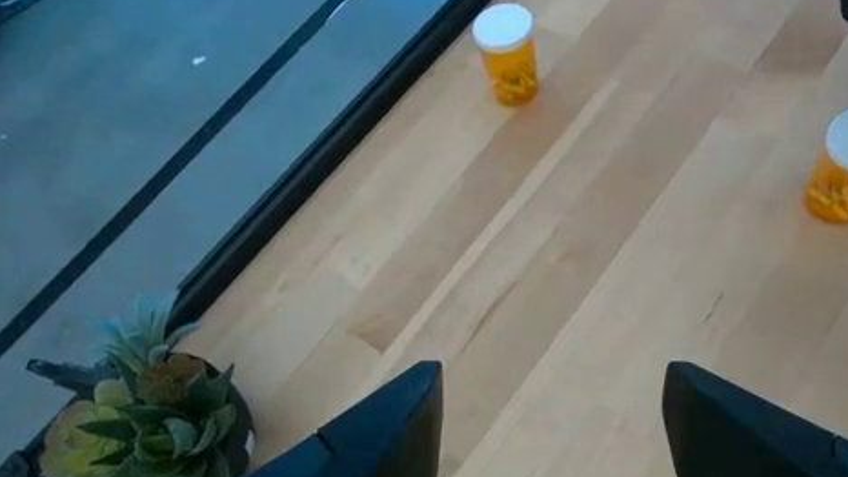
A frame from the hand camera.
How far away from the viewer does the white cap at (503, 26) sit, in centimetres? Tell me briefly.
The distance between the lens and the white cap at (503, 26) is 43.9 centimetres.

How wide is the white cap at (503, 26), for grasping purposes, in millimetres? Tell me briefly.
The true width of the white cap at (503, 26) is 44 millimetres.

